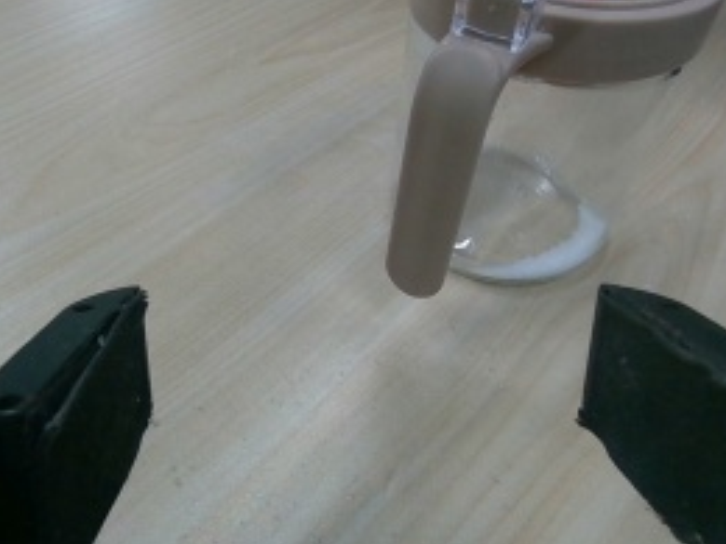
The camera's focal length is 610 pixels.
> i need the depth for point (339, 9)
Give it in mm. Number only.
343
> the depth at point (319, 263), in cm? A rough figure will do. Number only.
21
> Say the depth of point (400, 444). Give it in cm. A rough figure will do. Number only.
17
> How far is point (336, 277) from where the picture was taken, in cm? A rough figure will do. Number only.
21
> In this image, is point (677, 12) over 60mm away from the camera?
Yes.
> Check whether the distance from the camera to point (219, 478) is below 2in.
No.
